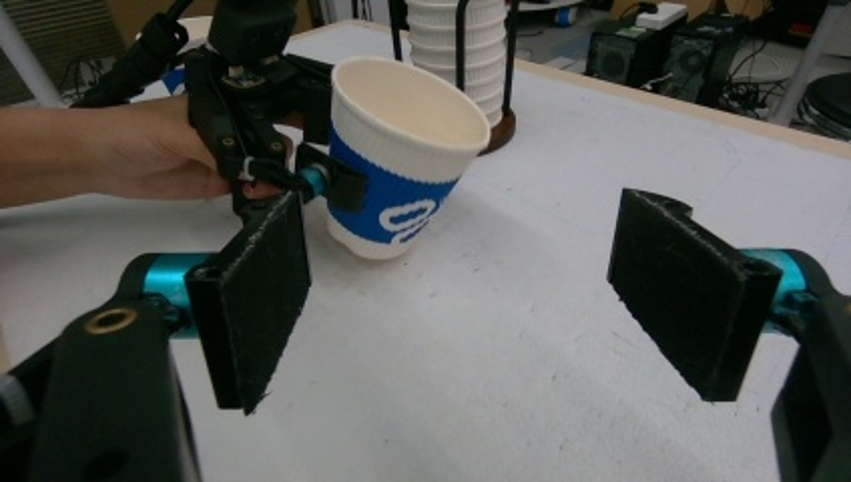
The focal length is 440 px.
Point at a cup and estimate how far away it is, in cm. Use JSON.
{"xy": [398, 97], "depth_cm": 25.1}
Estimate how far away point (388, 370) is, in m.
0.217
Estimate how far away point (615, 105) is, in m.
0.419
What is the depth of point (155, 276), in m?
0.080
